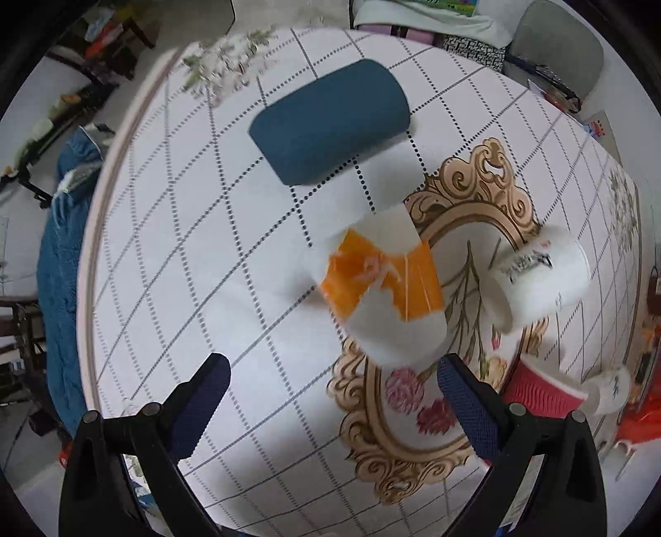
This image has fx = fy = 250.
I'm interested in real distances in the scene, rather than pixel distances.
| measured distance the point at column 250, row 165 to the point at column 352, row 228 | 13.2 cm. |
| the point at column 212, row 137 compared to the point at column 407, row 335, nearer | The point at column 407, row 335. |
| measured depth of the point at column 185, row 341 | 20.5 cm. |
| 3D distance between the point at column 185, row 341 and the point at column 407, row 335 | 19.5 cm. |
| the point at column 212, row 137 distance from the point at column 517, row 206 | 30.8 cm. |
